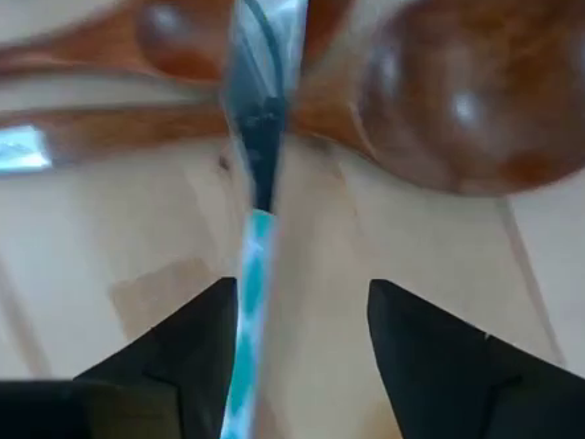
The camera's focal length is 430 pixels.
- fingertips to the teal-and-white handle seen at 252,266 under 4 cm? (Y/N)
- Y.
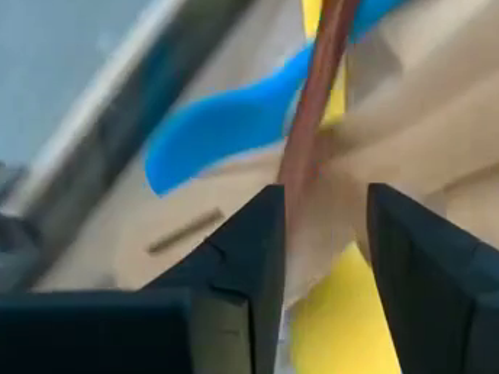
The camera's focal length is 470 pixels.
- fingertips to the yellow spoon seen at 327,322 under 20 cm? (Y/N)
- Y.
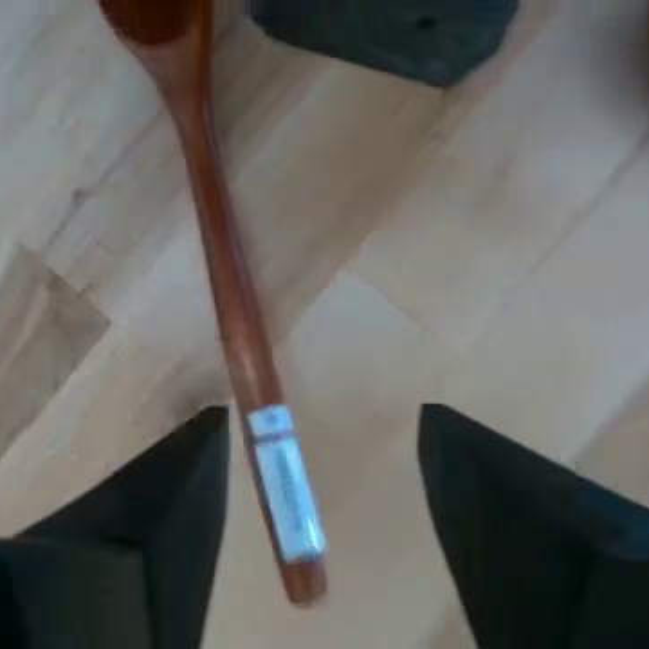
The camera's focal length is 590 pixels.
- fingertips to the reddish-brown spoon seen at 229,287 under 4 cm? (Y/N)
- N.
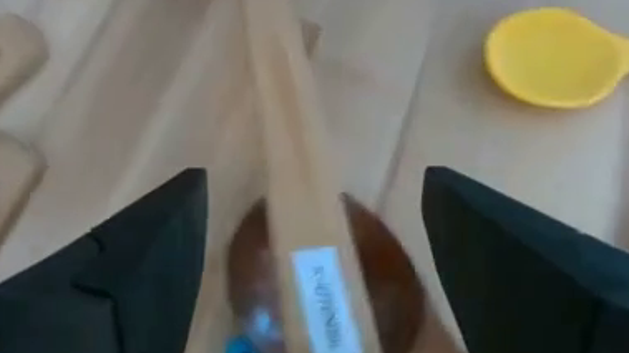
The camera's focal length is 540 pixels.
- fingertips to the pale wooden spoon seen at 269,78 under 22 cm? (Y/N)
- Y.
